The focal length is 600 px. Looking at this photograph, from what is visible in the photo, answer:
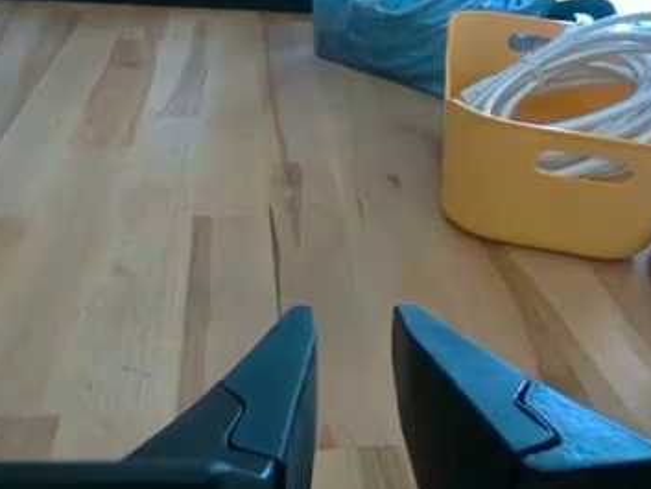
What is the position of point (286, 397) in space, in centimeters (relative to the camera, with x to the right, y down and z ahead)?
(-0.5, 1.8, 7.1)

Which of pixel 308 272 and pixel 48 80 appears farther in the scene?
pixel 48 80

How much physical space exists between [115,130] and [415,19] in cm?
26.0

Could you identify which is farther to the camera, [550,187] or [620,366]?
[550,187]

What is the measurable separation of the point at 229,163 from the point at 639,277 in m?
0.253

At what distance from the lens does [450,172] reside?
33.7 cm

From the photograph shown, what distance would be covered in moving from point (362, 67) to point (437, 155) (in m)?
0.161

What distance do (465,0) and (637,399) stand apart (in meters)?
0.353

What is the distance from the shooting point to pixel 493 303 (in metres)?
0.304

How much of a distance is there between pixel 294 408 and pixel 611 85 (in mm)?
375

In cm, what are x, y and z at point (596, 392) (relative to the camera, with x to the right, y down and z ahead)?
(11.8, 6.4, 26.4)

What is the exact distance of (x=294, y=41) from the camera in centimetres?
60.0

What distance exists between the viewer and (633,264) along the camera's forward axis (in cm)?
34.1

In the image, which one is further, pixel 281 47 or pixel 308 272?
pixel 281 47

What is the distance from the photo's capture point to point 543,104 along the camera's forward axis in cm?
41.9

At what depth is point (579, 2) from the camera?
0.702 metres

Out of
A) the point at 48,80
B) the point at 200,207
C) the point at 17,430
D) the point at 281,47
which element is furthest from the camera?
the point at 281,47

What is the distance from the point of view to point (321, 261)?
0.319 metres

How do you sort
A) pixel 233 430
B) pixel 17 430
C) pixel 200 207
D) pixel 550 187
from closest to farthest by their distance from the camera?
pixel 233 430, pixel 17 430, pixel 550 187, pixel 200 207

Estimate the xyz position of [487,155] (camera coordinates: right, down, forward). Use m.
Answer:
(0.083, -0.045, 0.309)

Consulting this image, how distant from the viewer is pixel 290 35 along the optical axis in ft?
2.001

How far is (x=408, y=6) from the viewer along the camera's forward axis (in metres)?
0.498

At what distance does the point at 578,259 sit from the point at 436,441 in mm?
289
